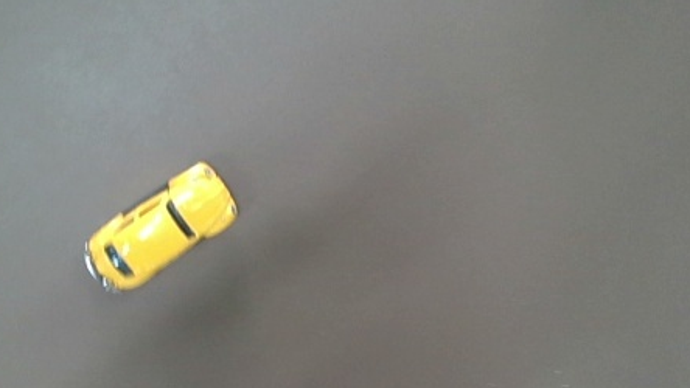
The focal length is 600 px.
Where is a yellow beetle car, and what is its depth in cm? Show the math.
Location: (191, 208)
Edges: (92, 274), (225, 186)
Size in pixels = sqrt((225 - 92)^2 + (274 - 186)^2) = 159 px
Real size: about 11.2 cm
Distance = focal length * real size / size in pixels = 600 * 11.2 / 159 = 42.3 cm
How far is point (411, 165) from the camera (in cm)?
45.0
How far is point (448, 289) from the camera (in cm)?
47.7
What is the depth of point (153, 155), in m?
0.421
